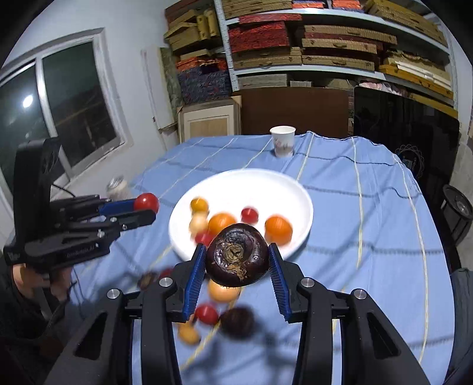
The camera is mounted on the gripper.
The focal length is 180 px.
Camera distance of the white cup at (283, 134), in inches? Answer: 18.2 inches
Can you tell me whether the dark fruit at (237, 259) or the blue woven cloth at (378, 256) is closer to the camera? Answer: the dark fruit
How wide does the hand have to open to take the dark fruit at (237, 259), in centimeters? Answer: 4.3 centimeters
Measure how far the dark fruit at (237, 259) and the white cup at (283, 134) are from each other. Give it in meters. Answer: 0.437 meters
